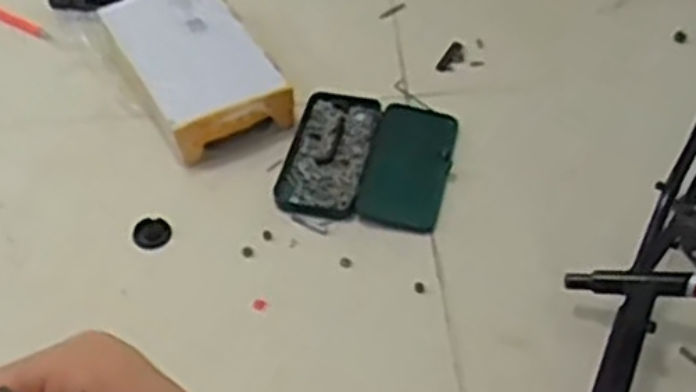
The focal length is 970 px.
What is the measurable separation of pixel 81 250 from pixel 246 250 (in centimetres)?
23.6

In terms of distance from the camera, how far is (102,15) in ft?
5.447

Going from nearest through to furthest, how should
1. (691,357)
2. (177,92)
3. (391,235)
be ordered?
(691,357) → (391,235) → (177,92)

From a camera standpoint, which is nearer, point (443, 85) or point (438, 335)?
point (438, 335)

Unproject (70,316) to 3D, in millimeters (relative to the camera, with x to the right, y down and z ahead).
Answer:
(-377, 163, 1304)

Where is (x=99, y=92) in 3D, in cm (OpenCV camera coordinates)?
(-41.5, -17.2, 161.7)

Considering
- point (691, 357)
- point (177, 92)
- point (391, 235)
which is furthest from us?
point (177, 92)

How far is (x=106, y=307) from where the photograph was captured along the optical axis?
1.316 m

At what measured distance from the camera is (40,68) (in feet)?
5.399

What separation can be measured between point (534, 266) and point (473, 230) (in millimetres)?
108

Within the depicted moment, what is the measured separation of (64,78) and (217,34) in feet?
0.879

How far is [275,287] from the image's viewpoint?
4.439ft

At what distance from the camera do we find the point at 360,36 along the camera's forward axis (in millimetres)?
1655

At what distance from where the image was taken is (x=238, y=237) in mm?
1403

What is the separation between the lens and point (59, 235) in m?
1.410

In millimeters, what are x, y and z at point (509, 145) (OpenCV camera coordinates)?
(263, -83, 1599)

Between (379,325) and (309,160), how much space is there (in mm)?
322

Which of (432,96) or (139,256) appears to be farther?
(432,96)

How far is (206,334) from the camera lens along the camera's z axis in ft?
4.284

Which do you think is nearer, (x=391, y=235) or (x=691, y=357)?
(x=691, y=357)

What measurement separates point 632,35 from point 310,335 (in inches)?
33.49

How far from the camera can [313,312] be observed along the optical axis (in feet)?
4.339

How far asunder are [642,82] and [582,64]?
10.6 cm
